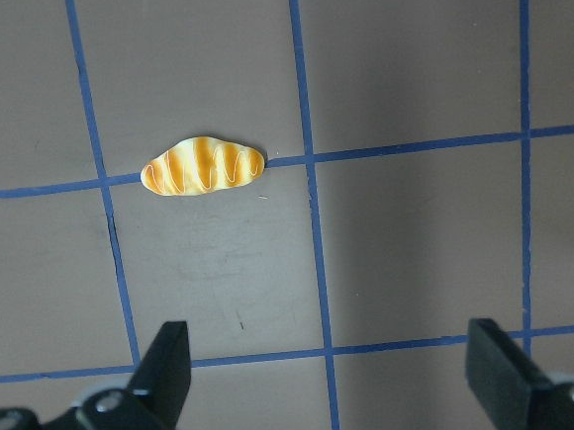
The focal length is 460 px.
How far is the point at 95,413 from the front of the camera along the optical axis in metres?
0.10

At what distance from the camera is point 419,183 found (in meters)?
0.52

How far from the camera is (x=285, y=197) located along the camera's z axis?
0.53 metres

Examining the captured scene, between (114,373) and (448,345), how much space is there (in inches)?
16.46

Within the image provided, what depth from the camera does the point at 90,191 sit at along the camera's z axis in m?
0.54

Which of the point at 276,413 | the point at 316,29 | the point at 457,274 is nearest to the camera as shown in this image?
the point at 316,29

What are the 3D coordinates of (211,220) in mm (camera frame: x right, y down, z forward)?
(-88, 7, 542)

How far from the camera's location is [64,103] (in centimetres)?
52.1

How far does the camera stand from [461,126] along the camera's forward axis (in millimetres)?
506

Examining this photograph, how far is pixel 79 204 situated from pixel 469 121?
45.3cm

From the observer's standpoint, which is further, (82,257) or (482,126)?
(82,257)

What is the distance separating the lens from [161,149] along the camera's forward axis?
52.7cm

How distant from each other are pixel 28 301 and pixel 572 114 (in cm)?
67.0

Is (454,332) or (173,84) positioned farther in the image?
(454,332)

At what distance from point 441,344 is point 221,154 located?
0.35 metres

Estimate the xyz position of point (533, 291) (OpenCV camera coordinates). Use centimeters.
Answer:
(29.1, 9.0, 54.0)

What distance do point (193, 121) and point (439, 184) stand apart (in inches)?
11.25

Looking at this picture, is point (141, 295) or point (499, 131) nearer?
point (499, 131)

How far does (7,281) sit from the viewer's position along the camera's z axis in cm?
56.9

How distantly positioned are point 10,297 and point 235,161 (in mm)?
333

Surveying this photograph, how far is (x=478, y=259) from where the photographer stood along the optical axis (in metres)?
0.54

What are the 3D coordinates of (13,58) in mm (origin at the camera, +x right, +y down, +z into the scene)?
(-302, -173, 514)

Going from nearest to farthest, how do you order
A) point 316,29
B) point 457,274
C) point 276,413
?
point 316,29
point 457,274
point 276,413
